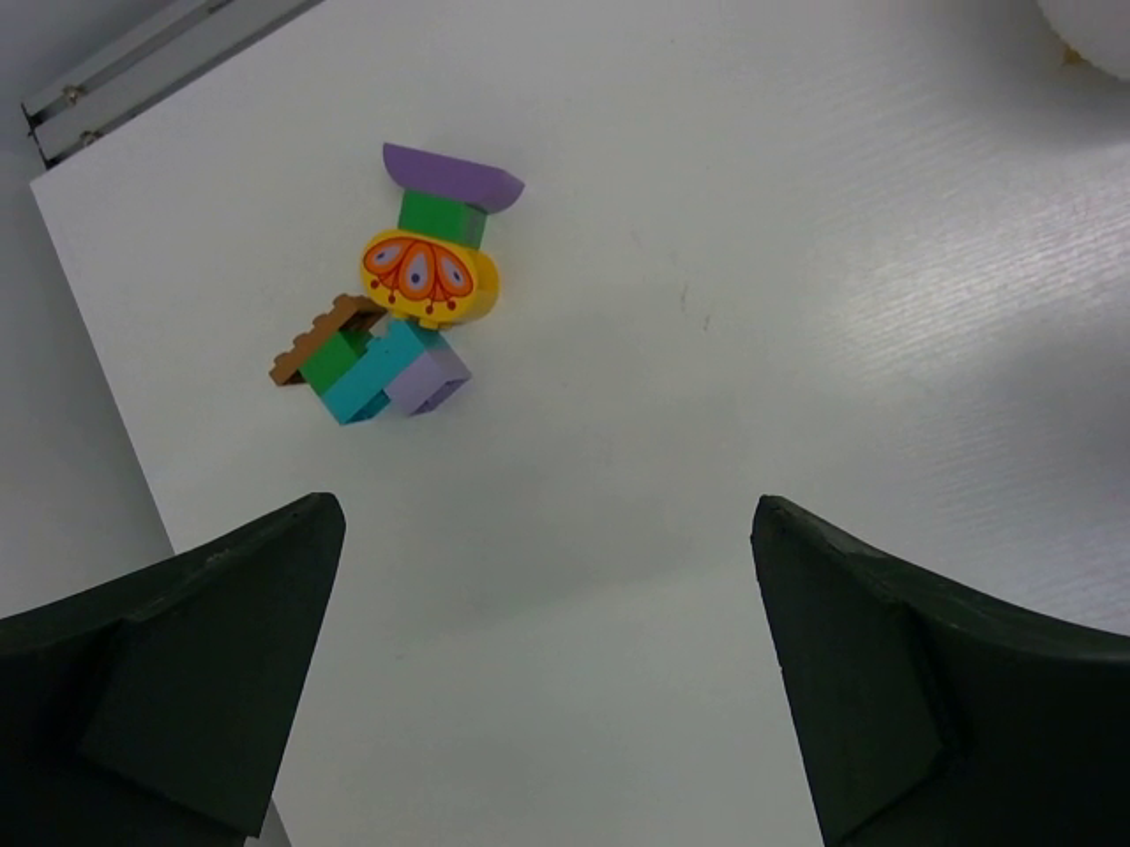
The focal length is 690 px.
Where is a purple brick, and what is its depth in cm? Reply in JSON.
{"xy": [433, 378], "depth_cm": 34.0}
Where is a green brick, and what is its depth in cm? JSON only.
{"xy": [433, 216], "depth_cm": 32.8}
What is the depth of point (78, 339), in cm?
50.7
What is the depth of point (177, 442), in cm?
42.5
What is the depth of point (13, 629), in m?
0.078
